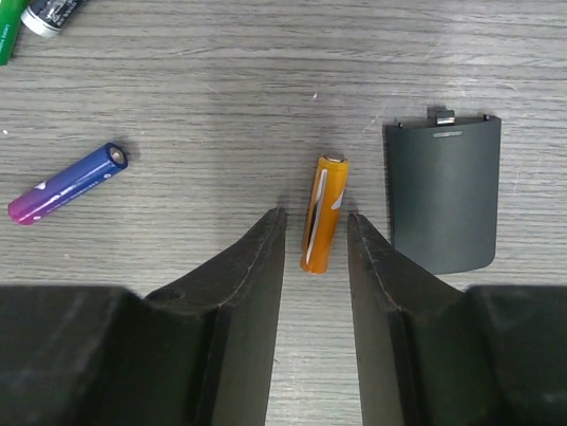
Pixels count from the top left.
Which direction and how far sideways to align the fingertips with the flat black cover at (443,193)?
It comes to 4.5 cm to the right.
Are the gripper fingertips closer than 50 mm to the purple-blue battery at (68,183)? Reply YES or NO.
NO
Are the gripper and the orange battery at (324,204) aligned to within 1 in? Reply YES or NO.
YES
